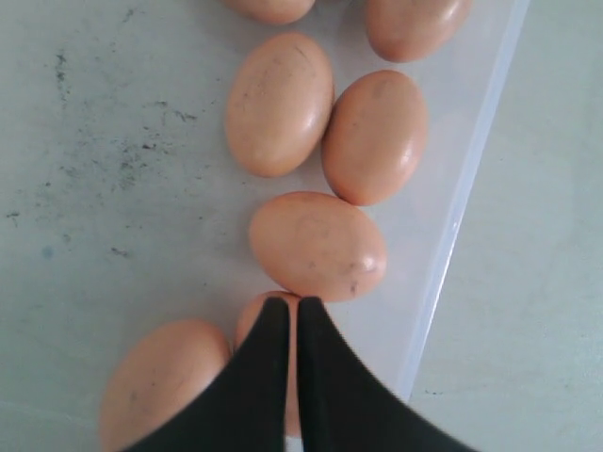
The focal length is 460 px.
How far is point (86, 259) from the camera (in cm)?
19.4
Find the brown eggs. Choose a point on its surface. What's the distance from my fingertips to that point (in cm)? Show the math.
Where the fingertips would meet: pixel (297, 329), depth ≈ 12.0 cm
Brown eggs: pixel (317, 247), depth ≈ 17.5 cm
Ahead = object depth - fingertip depth = 17.5 - 12.0 = 5.5 cm
Right of the fingertips ≈ 0.7 cm
Down from the fingertips ≈ -1.6 cm
Total distance = sqrt(ahead^2 + right^2 + down^2) = sqrt(5.5^2 + 0.7^2 + (-1.6)^2) = 5.8 cm
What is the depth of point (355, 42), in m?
0.22
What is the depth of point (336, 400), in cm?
7.2
